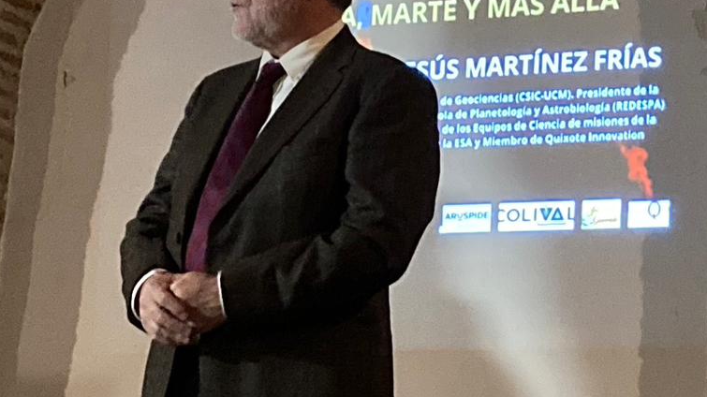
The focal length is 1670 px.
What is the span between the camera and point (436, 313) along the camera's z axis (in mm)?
4199

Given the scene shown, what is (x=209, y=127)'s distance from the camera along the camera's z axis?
9.11ft

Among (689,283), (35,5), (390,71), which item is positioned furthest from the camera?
(35,5)

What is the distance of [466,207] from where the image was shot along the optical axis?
4.22 metres

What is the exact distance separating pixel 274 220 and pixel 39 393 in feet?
7.25

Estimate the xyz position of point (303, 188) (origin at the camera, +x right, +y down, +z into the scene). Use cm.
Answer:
(-8, -2, 255)

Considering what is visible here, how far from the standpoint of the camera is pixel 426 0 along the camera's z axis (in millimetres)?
4363

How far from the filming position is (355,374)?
249 centimetres

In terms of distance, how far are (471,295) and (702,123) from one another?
0.71 m

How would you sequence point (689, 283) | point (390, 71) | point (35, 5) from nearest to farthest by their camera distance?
point (390, 71)
point (689, 283)
point (35, 5)

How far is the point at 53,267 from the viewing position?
15.3 feet

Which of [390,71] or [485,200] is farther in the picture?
[485,200]

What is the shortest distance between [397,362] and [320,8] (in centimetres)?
169

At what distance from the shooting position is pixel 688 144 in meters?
4.04

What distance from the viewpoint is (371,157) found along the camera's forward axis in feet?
8.29

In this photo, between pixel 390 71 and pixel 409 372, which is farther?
pixel 409 372

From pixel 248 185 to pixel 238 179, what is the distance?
21 mm

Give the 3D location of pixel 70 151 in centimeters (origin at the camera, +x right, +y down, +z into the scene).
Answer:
(-80, -13, 472)

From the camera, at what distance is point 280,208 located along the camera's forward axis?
2556 mm

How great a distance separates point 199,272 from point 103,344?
210 centimetres

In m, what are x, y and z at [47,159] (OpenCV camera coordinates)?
(-0.87, -0.11, 4.74)

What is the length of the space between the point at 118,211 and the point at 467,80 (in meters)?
1.06
